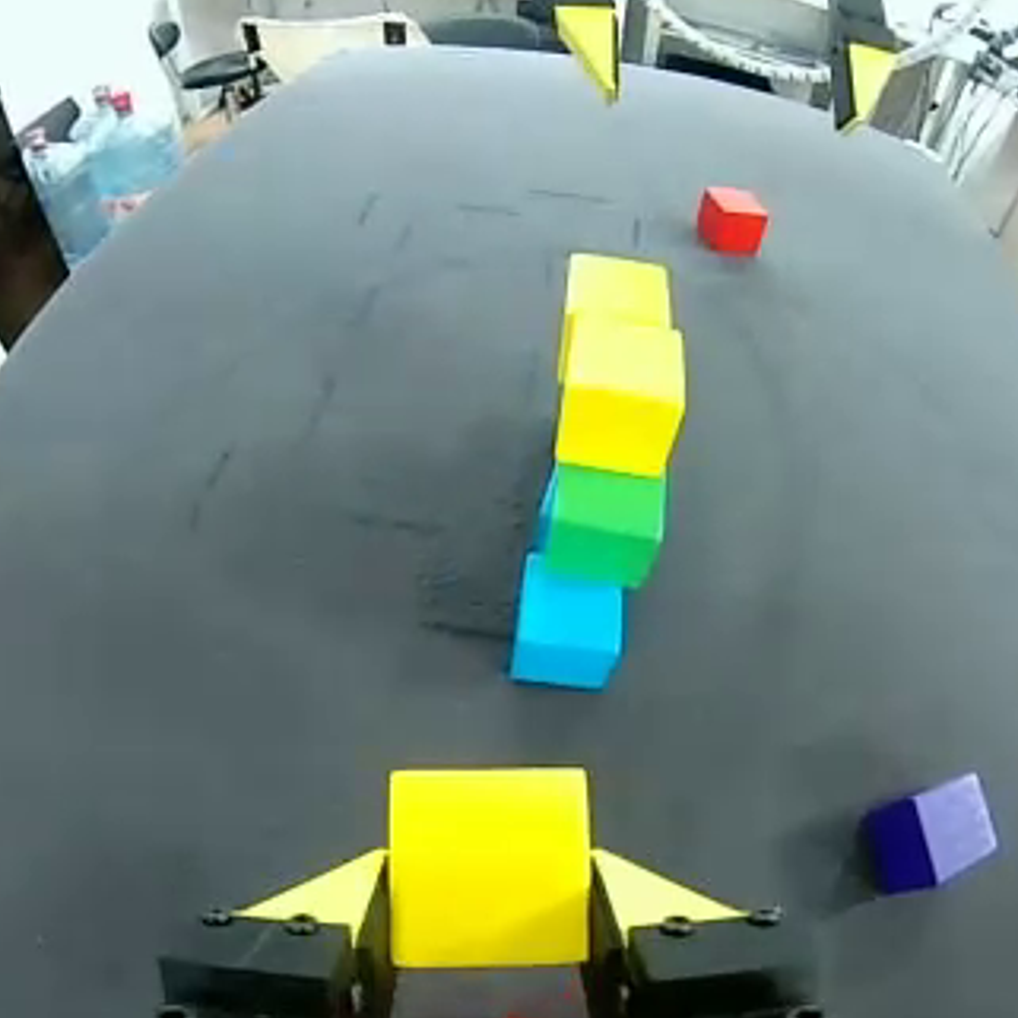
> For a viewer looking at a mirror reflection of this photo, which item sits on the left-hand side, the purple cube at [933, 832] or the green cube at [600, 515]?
the purple cube
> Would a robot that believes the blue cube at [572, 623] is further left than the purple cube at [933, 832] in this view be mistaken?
no
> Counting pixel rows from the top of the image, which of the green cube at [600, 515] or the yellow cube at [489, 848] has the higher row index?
the yellow cube
